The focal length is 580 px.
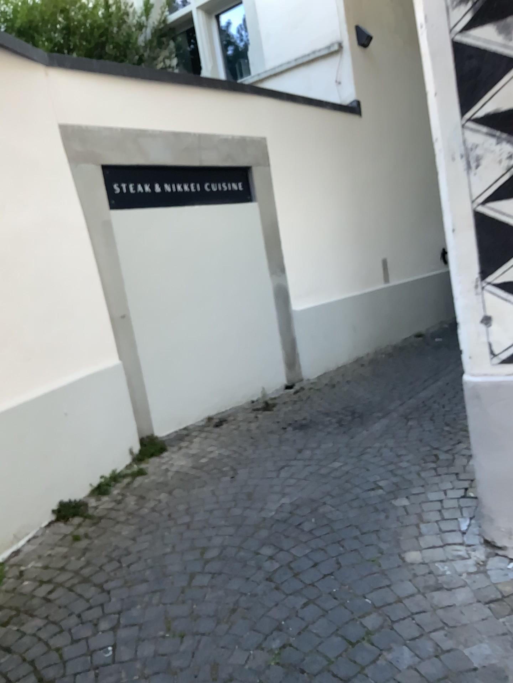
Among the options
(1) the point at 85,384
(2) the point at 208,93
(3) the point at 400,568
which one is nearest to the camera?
(3) the point at 400,568

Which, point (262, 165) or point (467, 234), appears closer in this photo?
point (467, 234)

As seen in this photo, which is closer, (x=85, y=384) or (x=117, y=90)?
(x=85, y=384)

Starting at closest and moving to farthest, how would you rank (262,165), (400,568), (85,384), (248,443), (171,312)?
(400,568) < (85,384) < (248,443) < (171,312) < (262,165)

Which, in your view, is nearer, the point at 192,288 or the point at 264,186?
the point at 192,288

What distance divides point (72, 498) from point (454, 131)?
2519mm

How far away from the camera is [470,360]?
2.01m

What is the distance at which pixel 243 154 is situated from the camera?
4727 millimetres

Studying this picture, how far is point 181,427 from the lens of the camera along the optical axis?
4.15 m

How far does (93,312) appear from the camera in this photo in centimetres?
350

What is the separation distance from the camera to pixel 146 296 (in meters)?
3.98

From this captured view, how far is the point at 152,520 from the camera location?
2752 millimetres

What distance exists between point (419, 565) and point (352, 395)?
246cm

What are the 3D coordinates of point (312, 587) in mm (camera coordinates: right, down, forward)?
(205, 904, 2057)

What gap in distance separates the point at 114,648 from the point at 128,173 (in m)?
2.96

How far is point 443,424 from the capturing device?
3.52 metres

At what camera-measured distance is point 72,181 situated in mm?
3490

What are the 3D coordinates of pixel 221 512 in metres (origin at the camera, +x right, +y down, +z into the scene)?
(-0.16, 0.85, 2.73)

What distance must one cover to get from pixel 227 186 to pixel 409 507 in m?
3.03

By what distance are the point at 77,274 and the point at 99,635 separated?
2056 mm

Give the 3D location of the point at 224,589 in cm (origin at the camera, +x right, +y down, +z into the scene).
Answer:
(-11, 94, 212)

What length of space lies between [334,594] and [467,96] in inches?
67.8

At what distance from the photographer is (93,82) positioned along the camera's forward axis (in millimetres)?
3680
